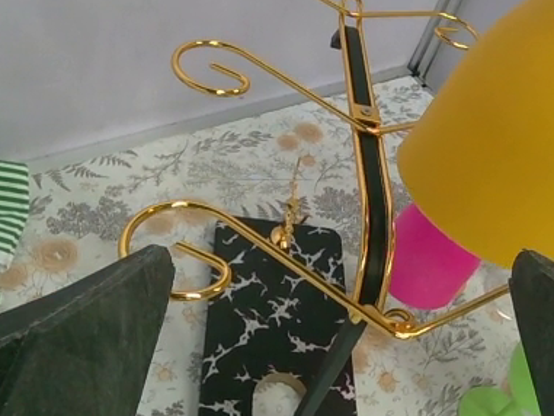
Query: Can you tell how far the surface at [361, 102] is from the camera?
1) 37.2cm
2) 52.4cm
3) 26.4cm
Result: 1
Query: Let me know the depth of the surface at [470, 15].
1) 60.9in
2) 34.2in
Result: 2
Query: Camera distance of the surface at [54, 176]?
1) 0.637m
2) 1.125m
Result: 1
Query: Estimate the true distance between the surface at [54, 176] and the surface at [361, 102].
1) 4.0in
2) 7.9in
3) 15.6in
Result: 3
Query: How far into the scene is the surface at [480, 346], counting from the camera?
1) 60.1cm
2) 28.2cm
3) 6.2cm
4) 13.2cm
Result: 1
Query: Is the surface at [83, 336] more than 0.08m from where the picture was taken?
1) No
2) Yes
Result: 2
